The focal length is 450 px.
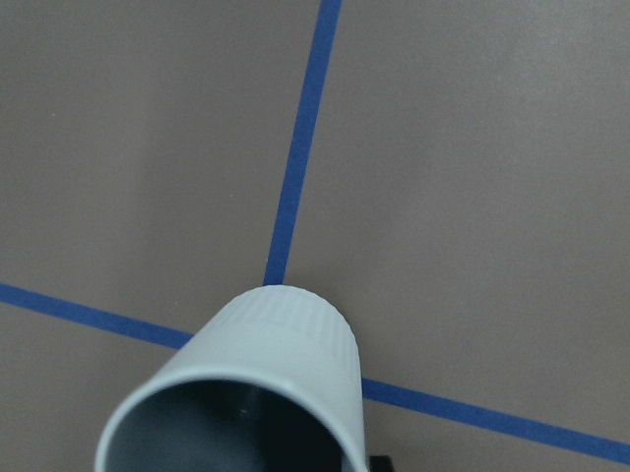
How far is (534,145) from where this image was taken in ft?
0.710

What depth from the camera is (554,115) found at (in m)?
0.215

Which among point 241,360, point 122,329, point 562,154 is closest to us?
point 241,360

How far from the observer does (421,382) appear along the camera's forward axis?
8.86 inches

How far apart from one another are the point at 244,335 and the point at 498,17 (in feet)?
0.612

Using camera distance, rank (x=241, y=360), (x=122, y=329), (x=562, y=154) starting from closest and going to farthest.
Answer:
(x=241, y=360), (x=562, y=154), (x=122, y=329)

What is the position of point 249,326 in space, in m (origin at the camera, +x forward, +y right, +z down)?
(0.163, -0.024, 0.033)

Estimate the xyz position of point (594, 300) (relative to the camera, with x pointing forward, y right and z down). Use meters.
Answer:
(0.217, 0.133, 0.032)

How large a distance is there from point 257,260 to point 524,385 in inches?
5.69

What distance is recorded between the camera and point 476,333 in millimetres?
222

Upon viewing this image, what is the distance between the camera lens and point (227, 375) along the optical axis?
13.2 cm

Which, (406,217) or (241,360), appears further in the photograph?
(406,217)

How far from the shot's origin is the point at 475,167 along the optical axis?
0.718 feet

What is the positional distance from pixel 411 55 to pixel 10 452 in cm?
29.5

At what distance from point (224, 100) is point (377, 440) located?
18.6cm

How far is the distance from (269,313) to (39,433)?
163 millimetres

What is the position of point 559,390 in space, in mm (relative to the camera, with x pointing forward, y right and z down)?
(220, 118, 76)

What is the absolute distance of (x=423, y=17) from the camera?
0.218m

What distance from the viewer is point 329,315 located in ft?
0.681

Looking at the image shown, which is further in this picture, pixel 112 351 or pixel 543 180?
pixel 112 351

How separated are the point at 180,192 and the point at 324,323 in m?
0.101

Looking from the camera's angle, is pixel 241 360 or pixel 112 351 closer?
pixel 241 360

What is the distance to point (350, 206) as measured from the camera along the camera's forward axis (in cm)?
22.4
